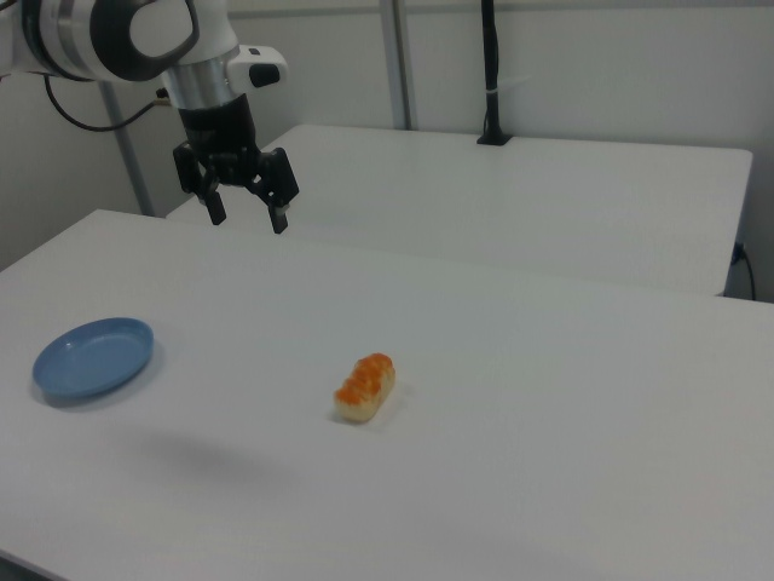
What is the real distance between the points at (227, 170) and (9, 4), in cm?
26.1
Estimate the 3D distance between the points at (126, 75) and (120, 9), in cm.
5.8
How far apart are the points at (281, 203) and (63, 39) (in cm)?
28.1
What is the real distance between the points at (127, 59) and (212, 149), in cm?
15.9
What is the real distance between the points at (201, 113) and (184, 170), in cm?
10.4
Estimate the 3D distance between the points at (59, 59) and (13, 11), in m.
0.06
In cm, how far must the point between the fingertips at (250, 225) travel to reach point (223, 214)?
4.5
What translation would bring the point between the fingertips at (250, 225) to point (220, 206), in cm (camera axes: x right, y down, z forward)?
-4.0, -2.5, 1.2
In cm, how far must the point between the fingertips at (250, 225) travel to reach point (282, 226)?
5.4
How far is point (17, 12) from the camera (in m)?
0.68
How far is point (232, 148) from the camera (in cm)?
80.1
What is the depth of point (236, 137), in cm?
79.8
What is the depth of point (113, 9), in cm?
63.2
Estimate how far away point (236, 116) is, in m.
0.79
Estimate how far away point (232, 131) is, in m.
0.79
